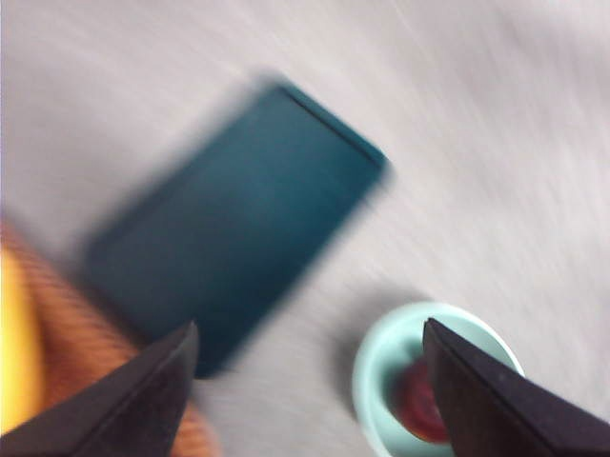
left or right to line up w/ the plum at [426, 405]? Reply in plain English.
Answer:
The side of the gripper that the plum at [426, 405] is on is the right.
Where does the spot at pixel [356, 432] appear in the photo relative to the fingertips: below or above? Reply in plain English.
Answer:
In the photo, the spot at pixel [356, 432] is below the fingertips.
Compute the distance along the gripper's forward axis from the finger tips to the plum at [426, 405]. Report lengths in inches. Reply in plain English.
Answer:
Counting only the direction the gripper points, the plum at [426, 405] is ahead of the jaw tips by 5.0 inches.
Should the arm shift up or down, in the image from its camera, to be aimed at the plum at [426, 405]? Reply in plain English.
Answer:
Pointing the TCP at the plum at [426, 405] means moving it in the image down.
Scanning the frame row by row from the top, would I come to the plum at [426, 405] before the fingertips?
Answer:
No.
